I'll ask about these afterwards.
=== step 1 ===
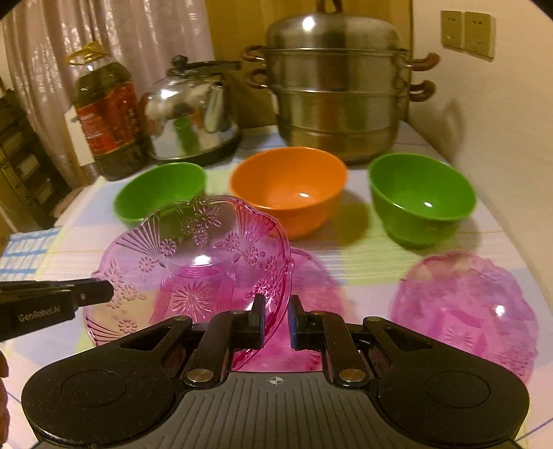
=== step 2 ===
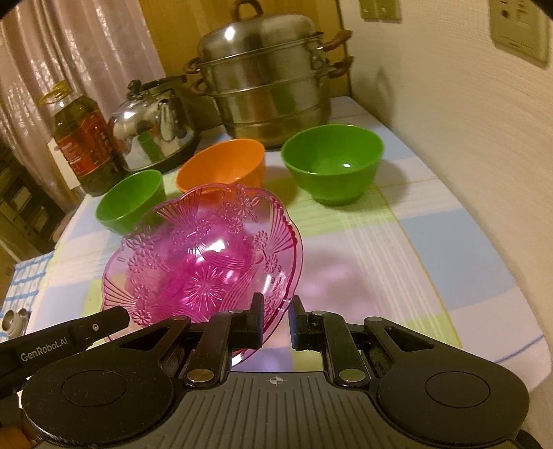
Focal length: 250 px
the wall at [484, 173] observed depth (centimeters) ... 25.6
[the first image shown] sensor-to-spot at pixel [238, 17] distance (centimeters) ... 43.3
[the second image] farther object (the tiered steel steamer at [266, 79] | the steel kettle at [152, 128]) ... steel kettle
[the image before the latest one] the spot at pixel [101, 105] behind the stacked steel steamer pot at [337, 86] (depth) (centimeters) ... 6.1
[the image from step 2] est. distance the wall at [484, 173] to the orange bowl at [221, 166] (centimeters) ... 42.4
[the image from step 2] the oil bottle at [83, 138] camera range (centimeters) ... 49.1
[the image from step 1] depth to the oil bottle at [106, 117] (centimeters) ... 43.2
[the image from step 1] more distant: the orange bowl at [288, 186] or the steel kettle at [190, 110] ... steel kettle
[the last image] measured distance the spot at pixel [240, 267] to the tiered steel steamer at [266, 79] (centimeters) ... 37.1
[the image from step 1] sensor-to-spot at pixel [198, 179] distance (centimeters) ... 36.8
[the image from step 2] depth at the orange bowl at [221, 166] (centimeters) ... 44.4
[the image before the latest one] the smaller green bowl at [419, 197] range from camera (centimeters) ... 33.7
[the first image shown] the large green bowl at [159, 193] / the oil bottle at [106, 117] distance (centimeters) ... 26.0
